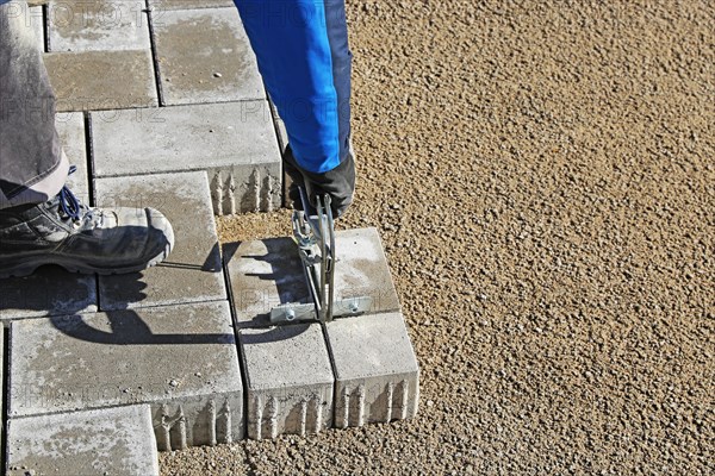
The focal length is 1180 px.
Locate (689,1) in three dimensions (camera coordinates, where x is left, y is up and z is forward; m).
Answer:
(-1.57, 1.12, 5.59)

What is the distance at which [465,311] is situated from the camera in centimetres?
405

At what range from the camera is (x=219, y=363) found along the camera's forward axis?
359 cm

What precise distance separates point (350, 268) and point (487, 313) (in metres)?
0.52

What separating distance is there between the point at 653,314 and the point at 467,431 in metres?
0.85

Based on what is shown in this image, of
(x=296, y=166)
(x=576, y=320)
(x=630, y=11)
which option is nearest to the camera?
(x=296, y=166)

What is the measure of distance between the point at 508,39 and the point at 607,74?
46cm

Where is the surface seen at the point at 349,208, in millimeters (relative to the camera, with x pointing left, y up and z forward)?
(29, 109, 4402)

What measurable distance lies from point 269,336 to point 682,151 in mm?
2032

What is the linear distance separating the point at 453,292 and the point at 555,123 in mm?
1106

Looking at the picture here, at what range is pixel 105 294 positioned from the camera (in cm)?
377

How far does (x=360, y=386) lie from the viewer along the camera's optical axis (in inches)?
142

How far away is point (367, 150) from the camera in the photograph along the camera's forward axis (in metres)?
4.66

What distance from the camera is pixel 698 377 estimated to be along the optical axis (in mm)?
3891

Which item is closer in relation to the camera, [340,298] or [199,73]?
[340,298]

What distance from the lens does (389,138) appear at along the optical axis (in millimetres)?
4730

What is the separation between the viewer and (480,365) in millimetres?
3881

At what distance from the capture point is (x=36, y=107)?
3551 millimetres

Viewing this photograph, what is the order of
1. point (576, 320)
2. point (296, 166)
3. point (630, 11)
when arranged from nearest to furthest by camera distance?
point (296, 166), point (576, 320), point (630, 11)

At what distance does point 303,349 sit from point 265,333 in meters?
0.13

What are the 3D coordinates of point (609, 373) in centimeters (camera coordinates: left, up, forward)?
(-83, -44, 388)
